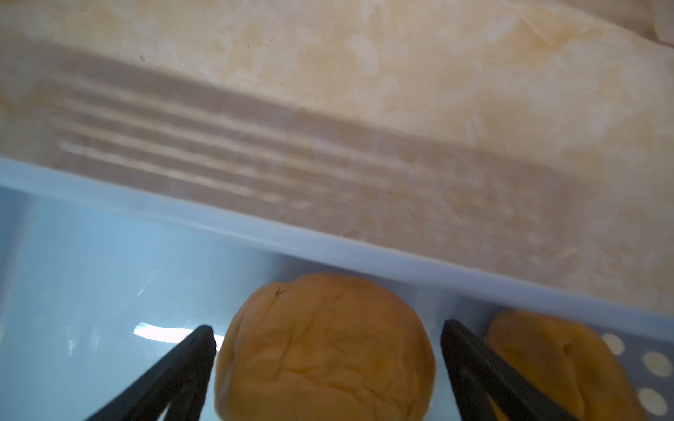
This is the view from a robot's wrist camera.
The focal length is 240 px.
Operator: How far would my fingertips travel in a straight line to get to the wrinkled orange potato @ (325, 365) (inches)? Tell me briefly.
Robot: I'd put it at 0.5 inches.
